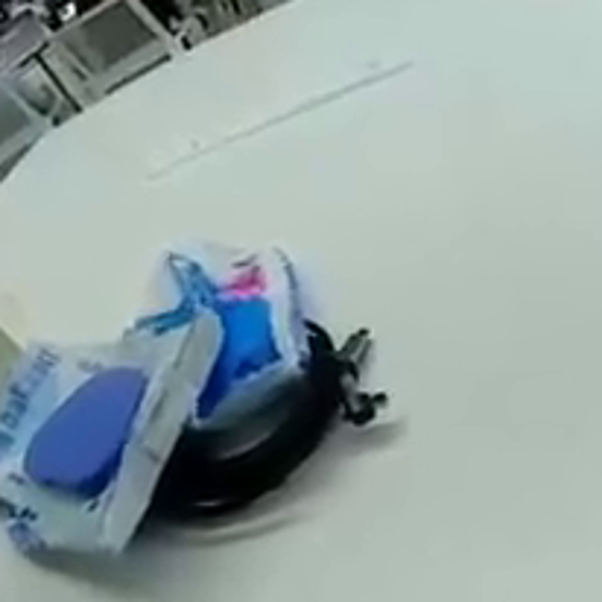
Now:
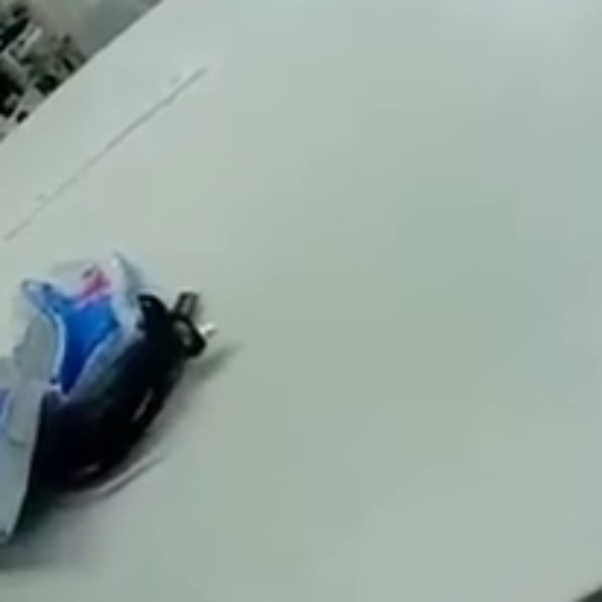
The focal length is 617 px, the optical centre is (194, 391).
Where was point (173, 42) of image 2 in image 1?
[371, 22]
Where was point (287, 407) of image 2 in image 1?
[452, 525]
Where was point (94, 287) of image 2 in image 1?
[247, 283]
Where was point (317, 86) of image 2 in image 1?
[539, 137]
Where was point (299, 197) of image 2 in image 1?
[507, 268]
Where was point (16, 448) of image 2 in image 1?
[147, 459]
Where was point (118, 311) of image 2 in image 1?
[278, 333]
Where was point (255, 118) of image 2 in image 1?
[464, 148]
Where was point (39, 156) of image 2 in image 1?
[199, 98]
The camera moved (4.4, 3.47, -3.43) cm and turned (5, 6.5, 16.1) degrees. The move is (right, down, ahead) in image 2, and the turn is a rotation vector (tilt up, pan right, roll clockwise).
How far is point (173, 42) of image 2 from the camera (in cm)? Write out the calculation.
Match in image 1: (371, 22)
Lens distortion: too large to triangulate
Depth ~ 71.4 cm
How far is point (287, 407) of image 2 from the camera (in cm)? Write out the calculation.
Match in image 1: (452, 525)
Lens distortion: too large to triangulate
Depth ~ 24.2 cm
